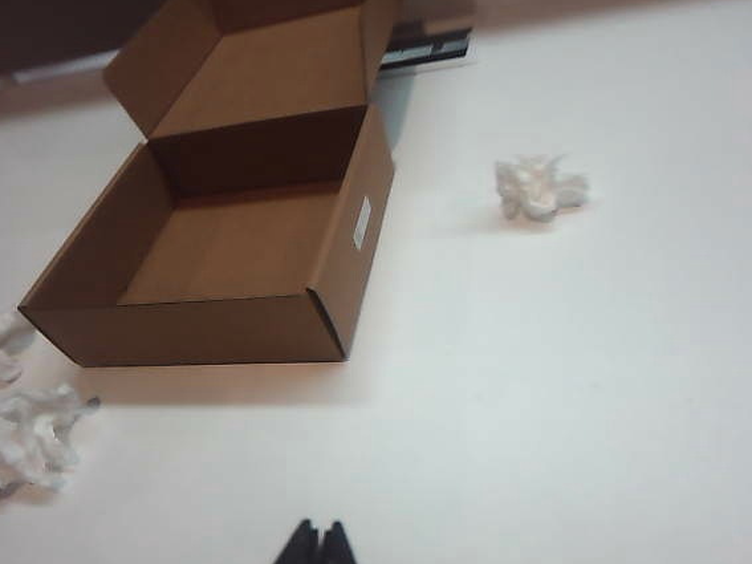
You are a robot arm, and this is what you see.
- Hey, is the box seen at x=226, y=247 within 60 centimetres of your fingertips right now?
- Yes.
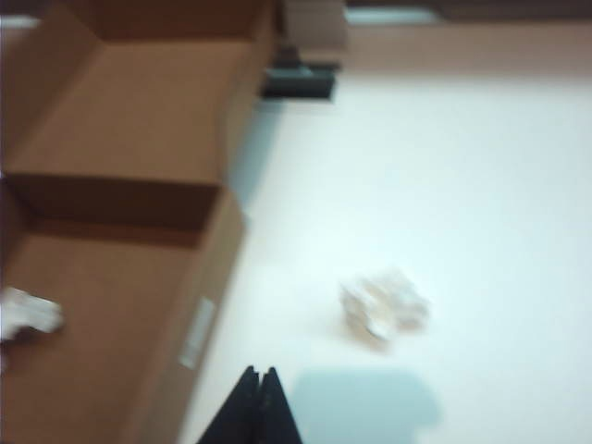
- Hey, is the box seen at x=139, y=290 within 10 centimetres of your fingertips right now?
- No.
